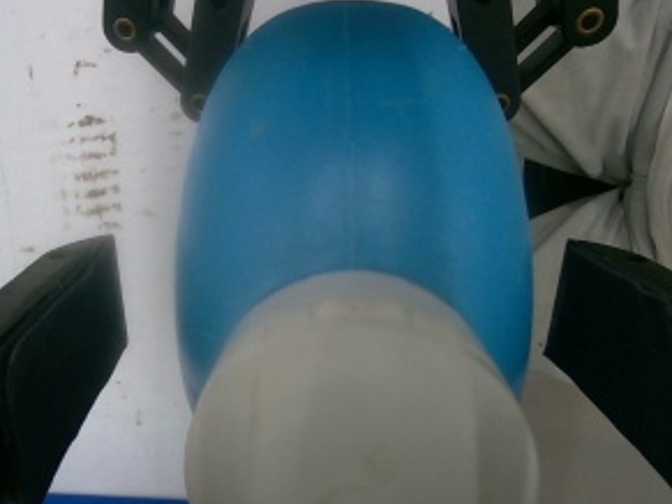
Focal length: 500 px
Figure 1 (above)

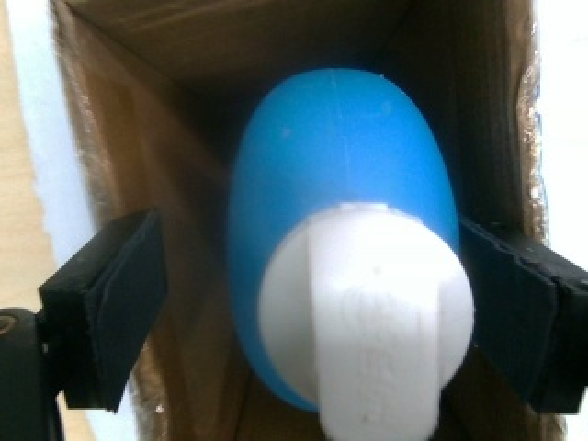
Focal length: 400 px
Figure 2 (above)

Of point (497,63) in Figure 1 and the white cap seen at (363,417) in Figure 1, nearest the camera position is the white cap seen at (363,417) in Figure 1.
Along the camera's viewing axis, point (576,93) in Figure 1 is 16.8 inches out.
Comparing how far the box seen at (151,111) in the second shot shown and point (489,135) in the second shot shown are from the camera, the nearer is point (489,135) in the second shot shown.
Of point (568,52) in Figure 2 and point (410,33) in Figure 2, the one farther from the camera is point (568,52) in Figure 2.
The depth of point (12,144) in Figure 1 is 11.8 inches.
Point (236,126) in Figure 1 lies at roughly 2.5 inches from the camera.
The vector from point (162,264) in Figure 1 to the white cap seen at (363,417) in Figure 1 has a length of 11.8 inches.
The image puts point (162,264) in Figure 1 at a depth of 12.4 inches.
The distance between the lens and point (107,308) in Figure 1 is 4.1 inches.
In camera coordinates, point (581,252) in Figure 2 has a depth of 9.9 inches.
